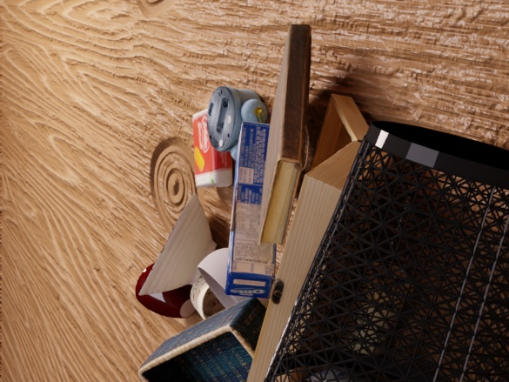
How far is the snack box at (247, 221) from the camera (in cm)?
97.0
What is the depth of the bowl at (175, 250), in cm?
122.0
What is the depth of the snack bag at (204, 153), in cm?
118.6
